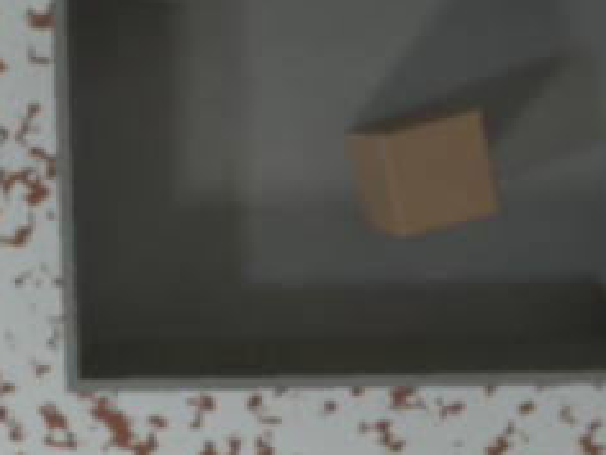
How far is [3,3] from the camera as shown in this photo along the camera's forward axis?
32.4 centimetres

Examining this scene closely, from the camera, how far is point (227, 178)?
34.5 cm

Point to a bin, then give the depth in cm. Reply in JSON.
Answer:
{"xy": [268, 183], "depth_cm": 34.8}

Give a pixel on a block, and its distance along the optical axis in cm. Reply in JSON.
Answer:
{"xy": [424, 170], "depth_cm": 30.7}

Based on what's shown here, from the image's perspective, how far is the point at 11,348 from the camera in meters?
0.339

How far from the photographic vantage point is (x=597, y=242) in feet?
1.233

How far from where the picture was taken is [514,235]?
0.369m

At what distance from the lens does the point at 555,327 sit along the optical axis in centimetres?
37.7
